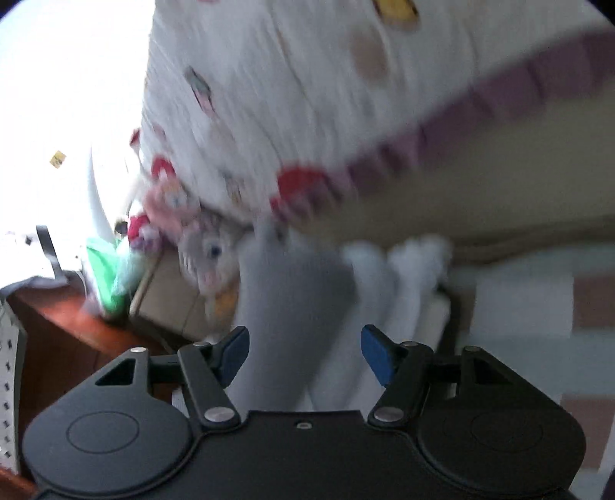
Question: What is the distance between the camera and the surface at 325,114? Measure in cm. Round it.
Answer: about 26 centimeters

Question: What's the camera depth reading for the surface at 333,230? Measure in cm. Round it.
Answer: about 46 centimeters

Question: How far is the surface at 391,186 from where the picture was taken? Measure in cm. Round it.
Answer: about 31 centimeters

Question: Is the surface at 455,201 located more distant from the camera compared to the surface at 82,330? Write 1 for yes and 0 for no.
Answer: 0

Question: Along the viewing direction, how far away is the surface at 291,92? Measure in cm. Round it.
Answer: about 25 centimeters

